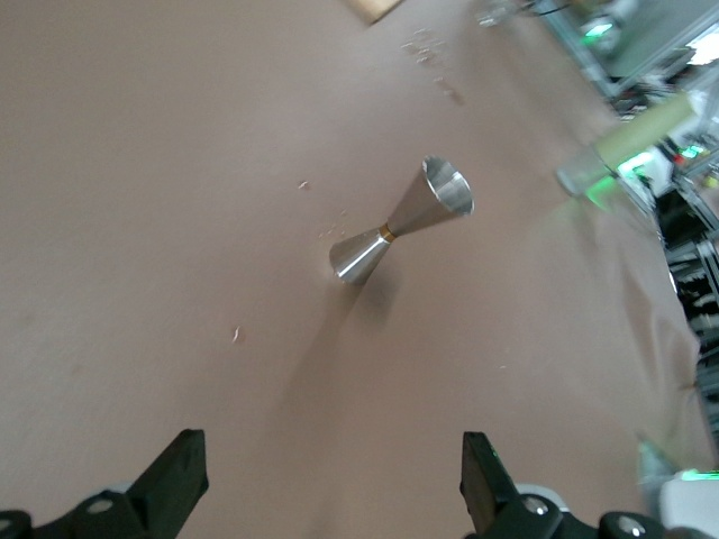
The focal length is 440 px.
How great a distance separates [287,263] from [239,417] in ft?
0.390

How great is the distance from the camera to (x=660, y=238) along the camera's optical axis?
1194 mm

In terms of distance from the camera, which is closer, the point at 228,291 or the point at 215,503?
the point at 215,503

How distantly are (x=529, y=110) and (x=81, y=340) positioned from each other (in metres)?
0.983

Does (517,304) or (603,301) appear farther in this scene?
(603,301)

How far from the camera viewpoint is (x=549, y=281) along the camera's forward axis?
0.604m

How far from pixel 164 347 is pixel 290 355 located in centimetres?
8.0

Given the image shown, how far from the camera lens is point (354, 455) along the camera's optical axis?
0.941 feet

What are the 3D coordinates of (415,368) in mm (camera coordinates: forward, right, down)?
(359, 43, 78)

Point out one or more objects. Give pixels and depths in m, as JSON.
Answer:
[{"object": "steel hourglass-shaped jigger", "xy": [401, 219], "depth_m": 0.314}]

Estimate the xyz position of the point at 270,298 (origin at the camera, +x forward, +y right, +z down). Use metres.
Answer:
(0.303, -0.064, 0.017)

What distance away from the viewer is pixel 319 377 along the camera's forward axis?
29.8 cm

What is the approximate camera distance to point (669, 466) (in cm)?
56.9

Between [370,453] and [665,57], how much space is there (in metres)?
2.596

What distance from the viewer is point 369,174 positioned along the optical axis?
1.473 feet

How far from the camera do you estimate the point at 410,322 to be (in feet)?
1.255

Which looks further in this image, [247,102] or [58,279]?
[247,102]

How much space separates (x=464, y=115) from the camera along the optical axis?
0.697 m
